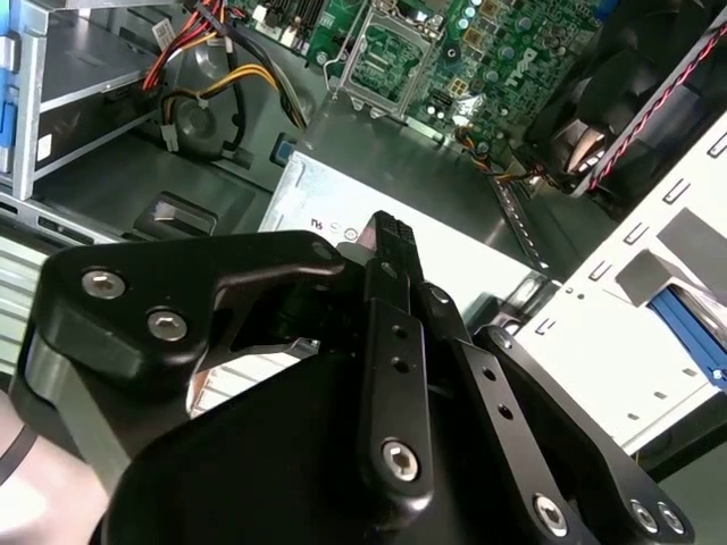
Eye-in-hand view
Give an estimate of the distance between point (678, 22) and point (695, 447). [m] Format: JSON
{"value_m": 2.020}

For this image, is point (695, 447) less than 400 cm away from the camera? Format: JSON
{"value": true}

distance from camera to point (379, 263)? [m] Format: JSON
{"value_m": 0.122}

